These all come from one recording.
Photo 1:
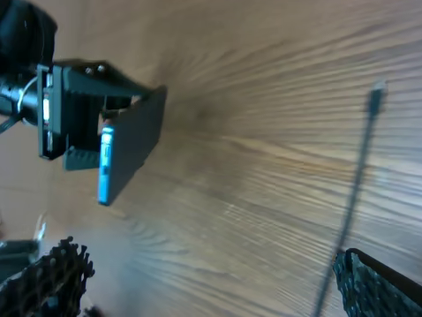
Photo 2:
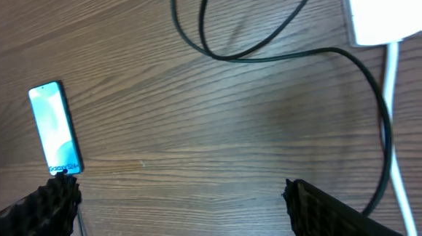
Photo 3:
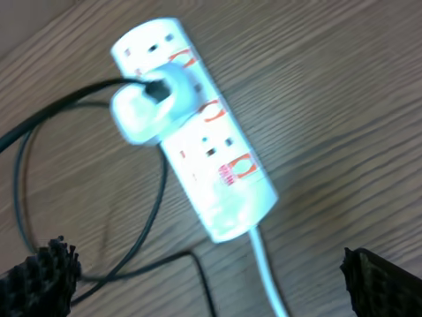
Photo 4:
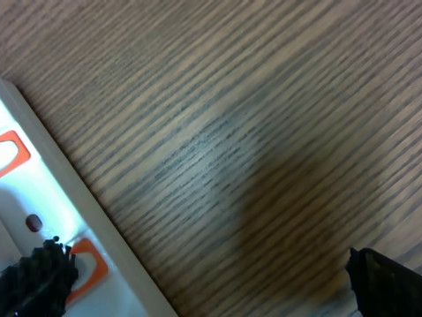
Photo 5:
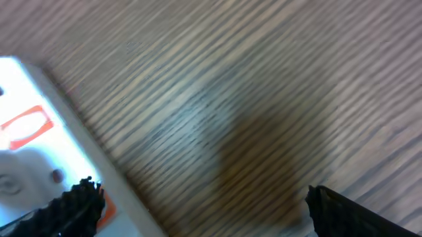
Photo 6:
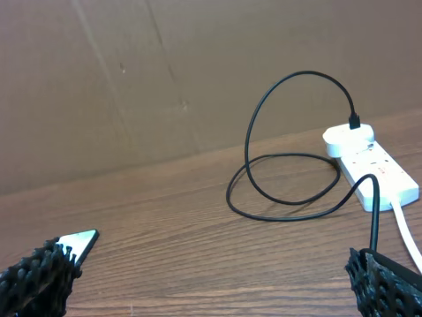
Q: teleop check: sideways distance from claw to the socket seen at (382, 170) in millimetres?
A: The arm's lateral step to align the jaws with the socket seen at (382, 170) is 219 mm right.
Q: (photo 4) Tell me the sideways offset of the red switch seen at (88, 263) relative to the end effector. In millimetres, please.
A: The left/right gap between the gripper fingers and the red switch seen at (88, 263) measures 46 mm left.
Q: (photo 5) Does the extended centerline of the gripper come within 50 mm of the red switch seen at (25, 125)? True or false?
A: False.
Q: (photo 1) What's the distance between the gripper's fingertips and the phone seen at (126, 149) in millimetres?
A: The gap from the gripper tips to the phone seen at (126, 149) is around 174 mm.
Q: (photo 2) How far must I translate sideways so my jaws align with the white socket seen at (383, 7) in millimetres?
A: The lateral shift required before the jaws line up with the white socket seen at (383, 7) is 182 mm right.
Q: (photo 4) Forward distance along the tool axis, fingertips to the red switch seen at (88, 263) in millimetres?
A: The along-axis distance from the fingertips to the red switch seen at (88, 263) works out to 6 mm.
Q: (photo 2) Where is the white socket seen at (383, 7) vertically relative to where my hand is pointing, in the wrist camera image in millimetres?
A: In the eye-in-hand camera, the up/down gap between the gripper's aim and the white socket seen at (383, 7) is 63 mm up.
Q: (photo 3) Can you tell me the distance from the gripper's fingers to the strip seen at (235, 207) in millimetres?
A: The straight-line distance between the gripper tips and the strip seen at (235, 207) is 149 mm.
